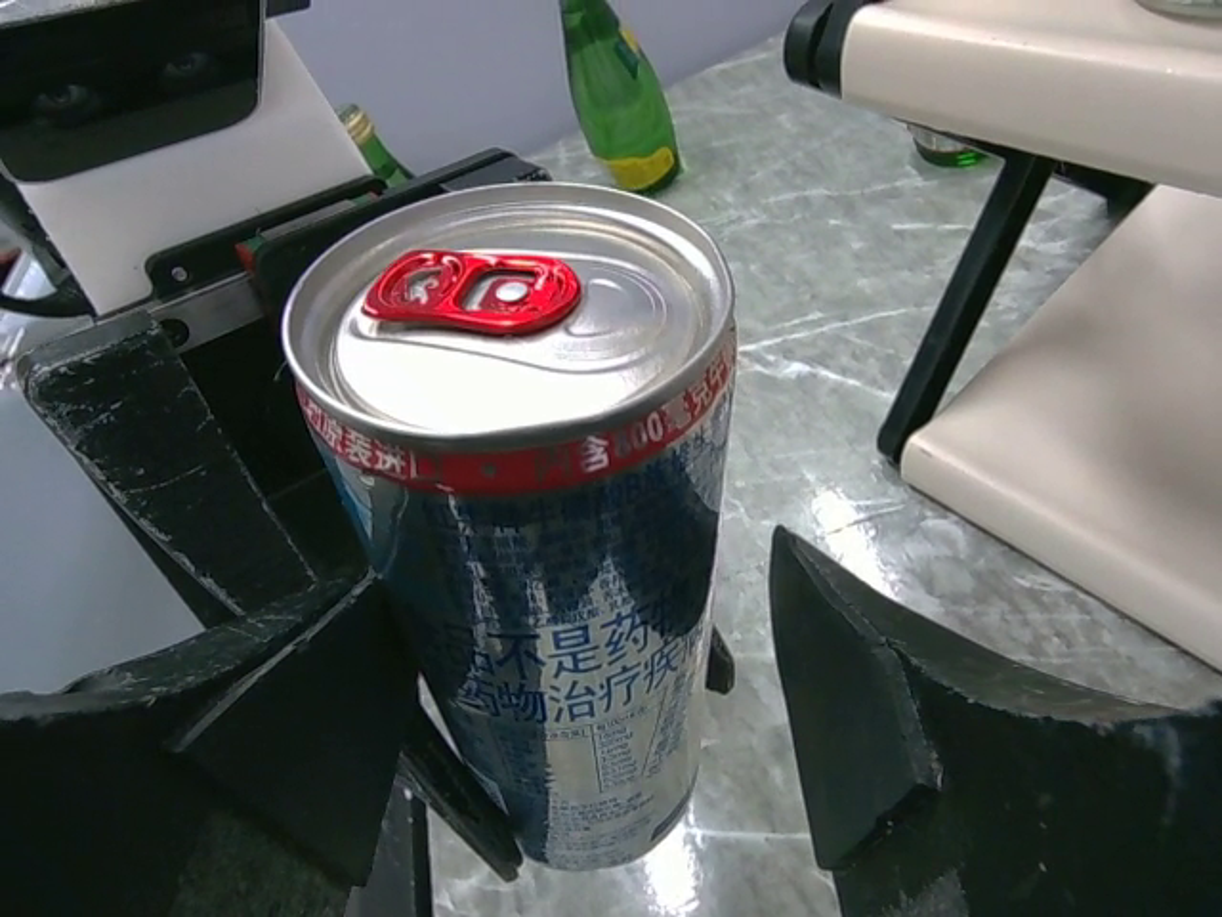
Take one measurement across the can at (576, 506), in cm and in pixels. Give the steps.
Real size ≈ 4.7 cm
Opposite edges: (391, 592), (726, 438)
Size in pixels = √((726 − 391)² + (592 − 438)²) = 369 px
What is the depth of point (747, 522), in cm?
40.1
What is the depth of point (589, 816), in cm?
13.2
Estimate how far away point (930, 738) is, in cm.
6.8
